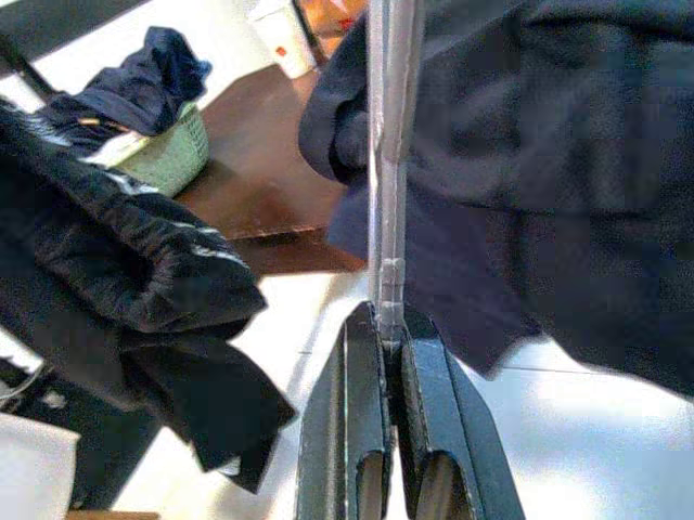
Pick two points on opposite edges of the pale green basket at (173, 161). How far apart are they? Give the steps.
Actual size: about 8.3 cm
Edge pixels: (154, 136), (189, 182)
Apparent size = sqrt((189 - 154)^2 + (182 - 136)^2) = 58 px
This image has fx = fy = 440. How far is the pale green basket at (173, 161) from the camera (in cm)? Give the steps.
Distance from the camera = focal length * actual size / apparent size = 440 * 8.3 / 58 = 63.0 cm
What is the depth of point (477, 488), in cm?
6.2
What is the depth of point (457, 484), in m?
0.064
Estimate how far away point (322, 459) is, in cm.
6.6
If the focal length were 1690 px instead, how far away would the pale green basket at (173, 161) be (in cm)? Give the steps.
Distance from the camera = focal length * actual size / apparent size = 1690 * 8.3 / 58 = 241.8 cm
